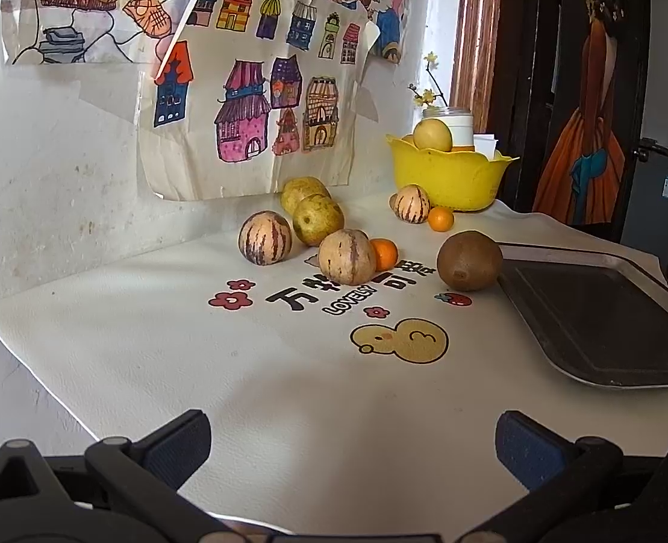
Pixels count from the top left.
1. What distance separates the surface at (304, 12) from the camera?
0.474 meters
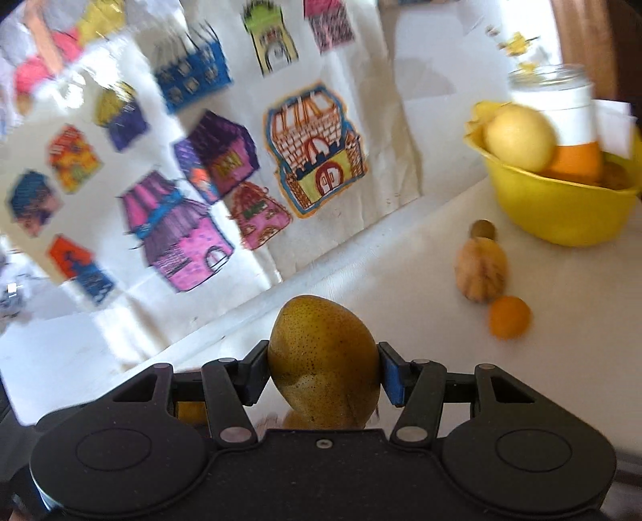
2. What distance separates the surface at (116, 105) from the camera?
0.147 meters
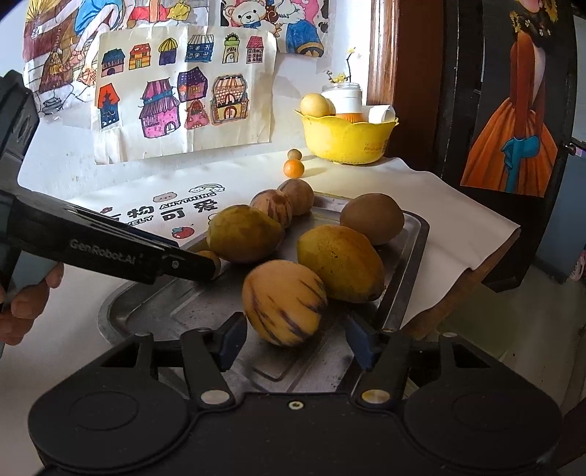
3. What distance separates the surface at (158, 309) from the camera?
0.195 meters
